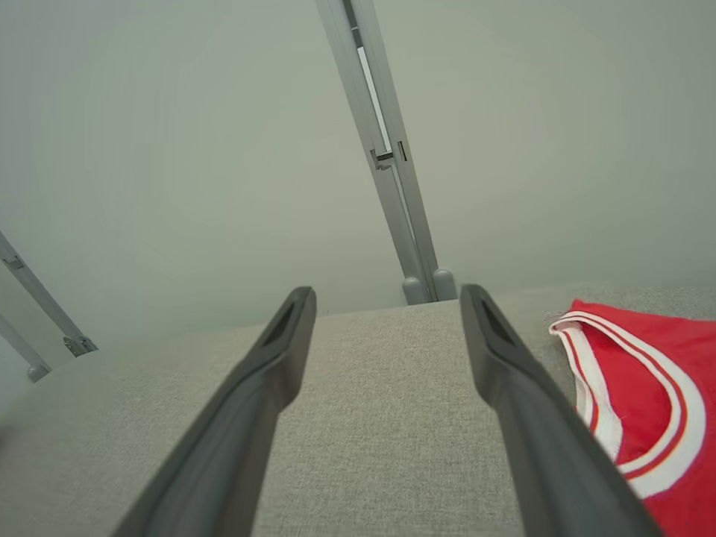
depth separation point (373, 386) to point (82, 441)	59 mm.
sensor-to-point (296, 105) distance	584 mm.
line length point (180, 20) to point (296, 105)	208 mm.
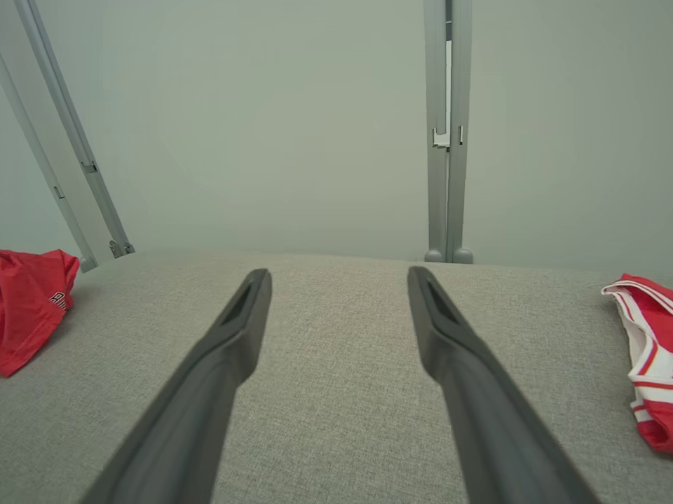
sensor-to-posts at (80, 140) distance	874 mm.
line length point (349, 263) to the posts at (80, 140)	860 mm.
